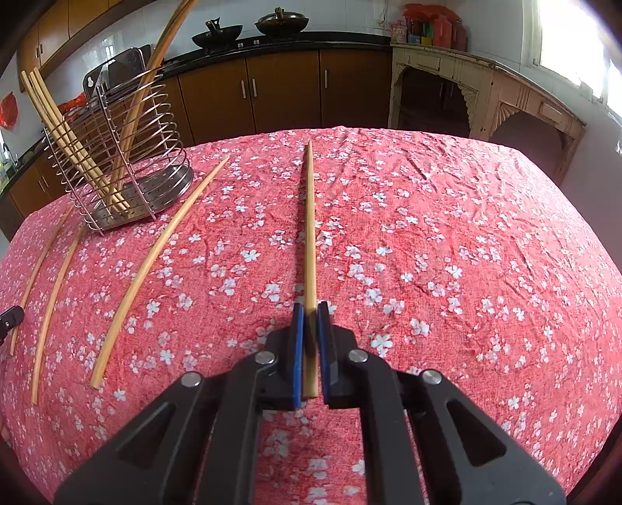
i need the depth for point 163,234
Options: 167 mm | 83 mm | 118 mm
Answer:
167 mm
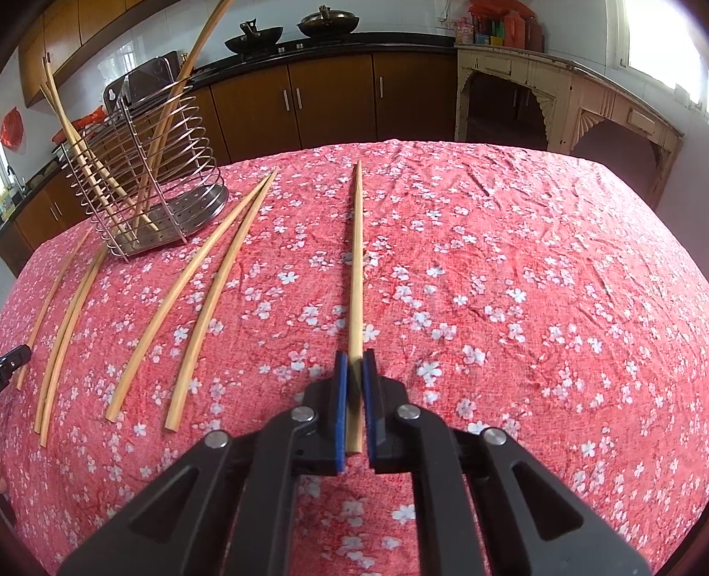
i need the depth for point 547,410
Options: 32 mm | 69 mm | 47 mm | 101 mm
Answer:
101 mm
